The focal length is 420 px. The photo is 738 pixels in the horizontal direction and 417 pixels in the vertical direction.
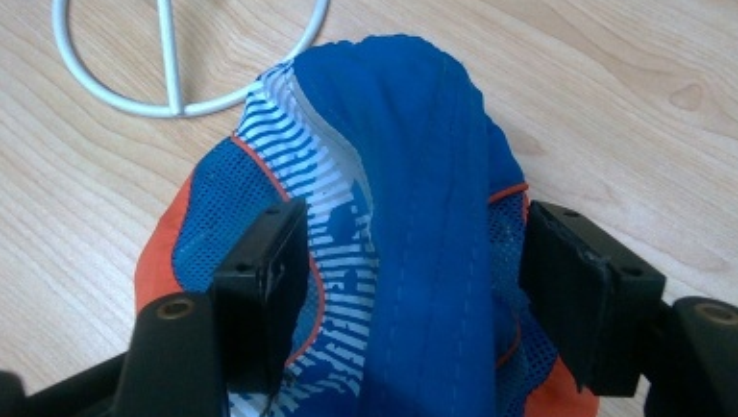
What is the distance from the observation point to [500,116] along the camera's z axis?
18.6cm

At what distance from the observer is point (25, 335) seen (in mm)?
176

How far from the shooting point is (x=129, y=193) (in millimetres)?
188

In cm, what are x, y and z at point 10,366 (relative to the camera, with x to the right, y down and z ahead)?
(-14.8, 6.5, 17.3)

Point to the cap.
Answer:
(419, 175)

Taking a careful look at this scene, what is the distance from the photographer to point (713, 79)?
0.601 feet

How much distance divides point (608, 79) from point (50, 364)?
26.9 cm

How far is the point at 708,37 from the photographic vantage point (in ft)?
0.62

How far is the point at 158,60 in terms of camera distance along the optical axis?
0.20 meters

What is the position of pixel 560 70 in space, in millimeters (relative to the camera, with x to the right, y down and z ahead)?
(87, -63, 189)

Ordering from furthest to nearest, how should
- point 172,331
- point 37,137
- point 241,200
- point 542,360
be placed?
point 37,137 → point 241,200 → point 542,360 → point 172,331

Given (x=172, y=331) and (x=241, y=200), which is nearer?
(x=172, y=331)

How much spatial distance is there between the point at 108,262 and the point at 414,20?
17.7 cm

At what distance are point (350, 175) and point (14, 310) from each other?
0.16 meters

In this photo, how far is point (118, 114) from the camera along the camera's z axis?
0.649ft

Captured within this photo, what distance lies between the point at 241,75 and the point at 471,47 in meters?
0.11

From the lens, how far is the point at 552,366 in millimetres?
106

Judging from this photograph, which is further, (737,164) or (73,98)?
(73,98)
